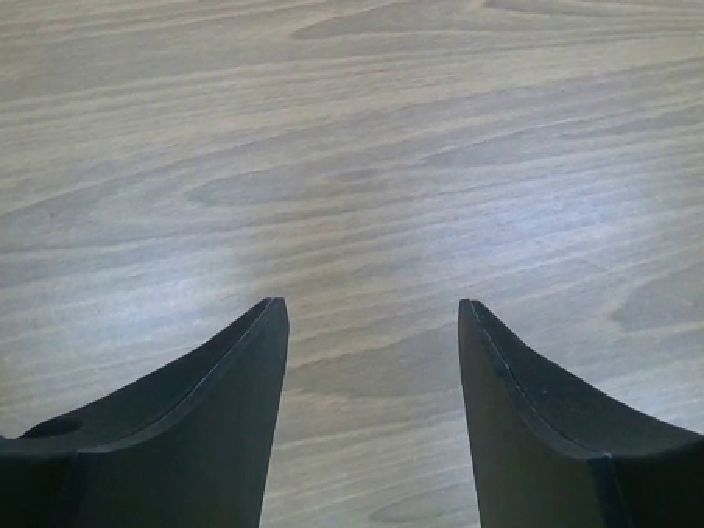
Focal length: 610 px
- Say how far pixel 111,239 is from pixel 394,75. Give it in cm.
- 15.5cm
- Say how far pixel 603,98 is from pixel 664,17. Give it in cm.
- 5.9cm
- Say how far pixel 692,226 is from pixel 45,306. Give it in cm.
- 32.3cm
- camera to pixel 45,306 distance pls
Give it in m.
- 0.284m
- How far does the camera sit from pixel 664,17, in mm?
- 311mm
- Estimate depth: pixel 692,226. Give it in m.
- 0.313m
